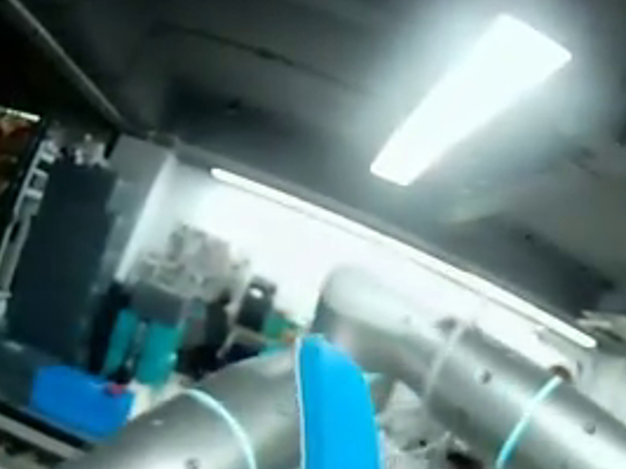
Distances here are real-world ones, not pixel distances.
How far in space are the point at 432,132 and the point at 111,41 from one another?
3.120 metres

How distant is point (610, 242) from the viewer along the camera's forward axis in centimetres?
380.6

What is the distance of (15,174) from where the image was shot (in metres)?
3.992

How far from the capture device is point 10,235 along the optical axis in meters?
4.017

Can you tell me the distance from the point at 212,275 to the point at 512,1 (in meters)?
3.630

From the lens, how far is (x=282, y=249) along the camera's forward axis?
506.3 cm

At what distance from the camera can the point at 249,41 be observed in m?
3.705

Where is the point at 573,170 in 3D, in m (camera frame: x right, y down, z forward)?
(1.585, -0.493, 2.805)

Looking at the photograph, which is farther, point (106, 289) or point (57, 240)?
point (106, 289)

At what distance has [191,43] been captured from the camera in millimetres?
4055

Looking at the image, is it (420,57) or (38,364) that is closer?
(38,364)

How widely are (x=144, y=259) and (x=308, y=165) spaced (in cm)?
188.9

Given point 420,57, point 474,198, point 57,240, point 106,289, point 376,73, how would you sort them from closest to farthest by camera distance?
point 57,240 → point 106,289 → point 420,57 → point 376,73 → point 474,198

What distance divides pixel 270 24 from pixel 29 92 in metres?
2.727

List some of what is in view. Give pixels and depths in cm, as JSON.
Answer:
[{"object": "bright strip light", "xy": [470, 97], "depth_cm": 201.3}]

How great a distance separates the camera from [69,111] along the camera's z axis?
475.5cm

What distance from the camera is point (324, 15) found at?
303.9cm

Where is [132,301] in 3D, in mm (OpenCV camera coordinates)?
(-774, 253, 2024)
